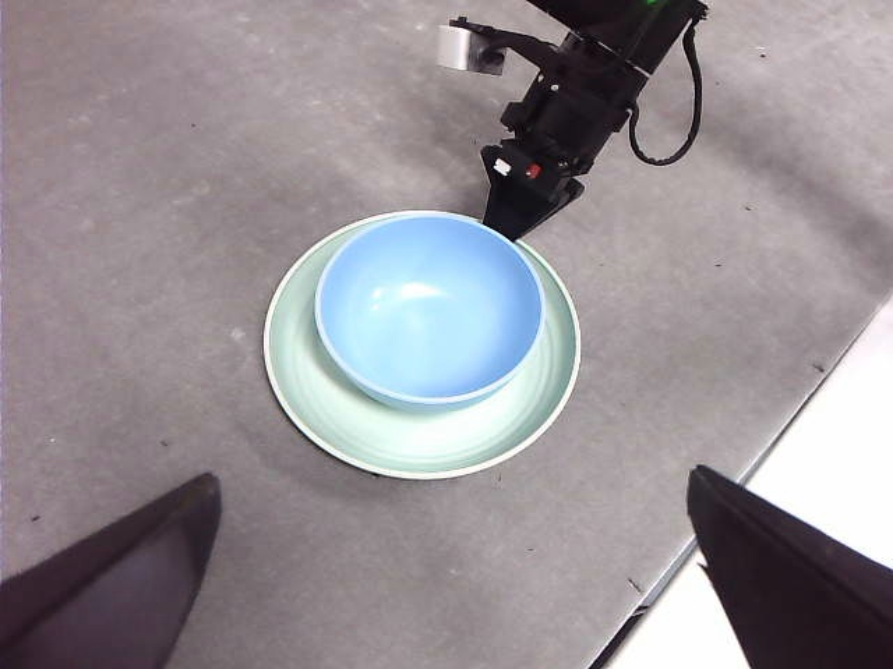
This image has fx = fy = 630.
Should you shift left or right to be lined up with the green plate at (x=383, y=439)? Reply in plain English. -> Relative to my fingers, the green plate at (x=383, y=439) is on my left.
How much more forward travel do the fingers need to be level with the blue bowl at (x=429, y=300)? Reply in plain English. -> Looking down the gripper's axis, the fingertips are behind the blue bowl at (x=429, y=300) by 31.6 cm.
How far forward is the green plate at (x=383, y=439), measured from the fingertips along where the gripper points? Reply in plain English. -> The fingertips would come level with the green plate at (x=383, y=439) after a forward move of 23.0 cm.
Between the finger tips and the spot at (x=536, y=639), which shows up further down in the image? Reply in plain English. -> The spot at (x=536, y=639) is further down in the image.
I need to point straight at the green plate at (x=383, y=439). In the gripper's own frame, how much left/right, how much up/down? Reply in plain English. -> The in-plane displacement from the gripper axis to the green plate at (x=383, y=439) amounts to 4.6 cm to the left and 12.1 cm down.
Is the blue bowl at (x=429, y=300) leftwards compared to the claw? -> yep
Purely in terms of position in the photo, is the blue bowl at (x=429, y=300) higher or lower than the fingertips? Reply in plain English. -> In the photo, the blue bowl at (x=429, y=300) appears higher than the fingertips.
